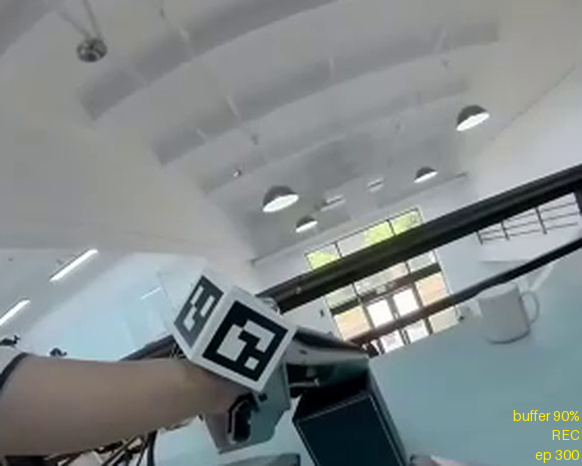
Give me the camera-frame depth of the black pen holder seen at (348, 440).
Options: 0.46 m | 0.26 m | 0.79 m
0.26 m
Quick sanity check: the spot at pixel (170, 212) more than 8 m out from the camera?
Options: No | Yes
No
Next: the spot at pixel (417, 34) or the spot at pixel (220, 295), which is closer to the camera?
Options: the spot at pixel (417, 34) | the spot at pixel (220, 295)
the spot at pixel (220, 295)
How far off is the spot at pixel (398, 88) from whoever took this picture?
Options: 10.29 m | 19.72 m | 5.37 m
5.37 m
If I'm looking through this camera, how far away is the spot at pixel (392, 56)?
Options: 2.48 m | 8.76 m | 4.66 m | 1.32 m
4.66 m
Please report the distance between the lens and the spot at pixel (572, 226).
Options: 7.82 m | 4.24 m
4.24 m
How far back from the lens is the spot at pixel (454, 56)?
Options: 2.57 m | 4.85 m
4.85 m
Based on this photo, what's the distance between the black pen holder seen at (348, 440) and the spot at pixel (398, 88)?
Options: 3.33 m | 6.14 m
6.14 m
